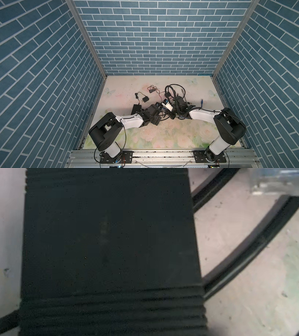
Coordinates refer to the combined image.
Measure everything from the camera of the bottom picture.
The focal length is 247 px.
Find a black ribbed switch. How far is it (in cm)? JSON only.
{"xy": [110, 215], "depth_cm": 9.4}
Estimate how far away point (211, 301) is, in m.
0.12
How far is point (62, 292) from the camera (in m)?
0.09
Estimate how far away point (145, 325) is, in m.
0.09
